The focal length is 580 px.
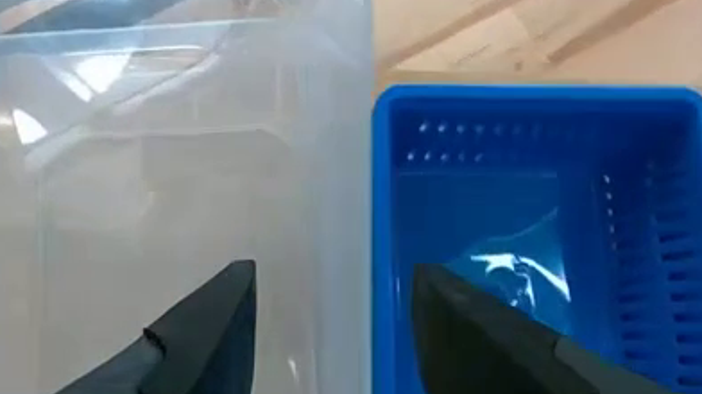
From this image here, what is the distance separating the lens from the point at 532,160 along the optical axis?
0.830 ft

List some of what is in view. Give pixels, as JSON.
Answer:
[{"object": "clear baskets", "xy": [97, 169]}]

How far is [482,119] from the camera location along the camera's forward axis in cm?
21.9

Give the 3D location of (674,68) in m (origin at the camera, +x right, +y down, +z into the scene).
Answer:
(0.178, -0.071, 0.339)

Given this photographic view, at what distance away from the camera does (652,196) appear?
23.1 centimetres

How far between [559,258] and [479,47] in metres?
0.13

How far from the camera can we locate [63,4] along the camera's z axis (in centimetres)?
29.0

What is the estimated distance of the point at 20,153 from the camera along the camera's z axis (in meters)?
0.27

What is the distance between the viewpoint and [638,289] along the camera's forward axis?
0.793 ft

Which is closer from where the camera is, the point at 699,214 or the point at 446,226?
the point at 699,214

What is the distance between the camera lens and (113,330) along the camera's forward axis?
24.3 cm

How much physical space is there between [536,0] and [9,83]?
0.944 ft

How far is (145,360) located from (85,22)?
273 mm

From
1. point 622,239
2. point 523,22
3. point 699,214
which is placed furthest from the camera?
point 523,22

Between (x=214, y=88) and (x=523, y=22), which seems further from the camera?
(x=523, y=22)

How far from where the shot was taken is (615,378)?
0.07 meters

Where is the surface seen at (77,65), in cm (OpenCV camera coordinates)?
(-13.7, -6.6, 27.7)

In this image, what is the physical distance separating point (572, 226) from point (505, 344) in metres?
0.21
